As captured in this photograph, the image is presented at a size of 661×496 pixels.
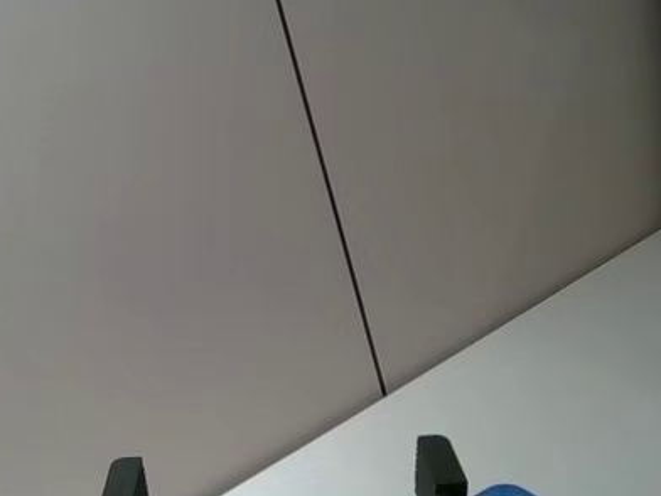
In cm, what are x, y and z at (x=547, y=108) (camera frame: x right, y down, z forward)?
(21.3, -13.8, 68.4)

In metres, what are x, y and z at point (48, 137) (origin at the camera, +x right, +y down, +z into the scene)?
(-0.192, -0.075, 0.434)

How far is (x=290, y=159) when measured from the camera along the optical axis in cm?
53.9

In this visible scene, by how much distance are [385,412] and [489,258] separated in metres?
0.190

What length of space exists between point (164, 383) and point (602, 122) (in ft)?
1.728

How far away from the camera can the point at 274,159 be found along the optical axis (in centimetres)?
53.0

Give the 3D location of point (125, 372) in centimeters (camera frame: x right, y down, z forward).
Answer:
(-15.5, 9.4, 48.8)

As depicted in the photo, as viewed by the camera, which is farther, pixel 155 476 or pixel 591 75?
pixel 591 75

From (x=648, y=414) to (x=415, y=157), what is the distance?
0.898 feet

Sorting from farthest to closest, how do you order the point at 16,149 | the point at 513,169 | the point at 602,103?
1. the point at 602,103
2. the point at 513,169
3. the point at 16,149

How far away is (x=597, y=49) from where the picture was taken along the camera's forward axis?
707 mm

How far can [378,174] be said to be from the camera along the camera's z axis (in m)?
0.588

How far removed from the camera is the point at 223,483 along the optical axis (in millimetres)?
548

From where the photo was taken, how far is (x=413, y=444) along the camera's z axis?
54.5 cm

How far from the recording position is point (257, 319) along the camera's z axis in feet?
1.782

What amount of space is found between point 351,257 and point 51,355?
10.31 inches

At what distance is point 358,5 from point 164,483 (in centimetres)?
41.7

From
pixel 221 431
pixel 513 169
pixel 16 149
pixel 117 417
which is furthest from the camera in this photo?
pixel 513 169

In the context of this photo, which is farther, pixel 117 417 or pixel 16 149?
pixel 117 417

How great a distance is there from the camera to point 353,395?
61.1 cm

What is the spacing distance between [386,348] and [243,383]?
0.482 ft

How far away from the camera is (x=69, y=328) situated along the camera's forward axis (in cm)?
46.1

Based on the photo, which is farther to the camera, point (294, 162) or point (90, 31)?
point (294, 162)
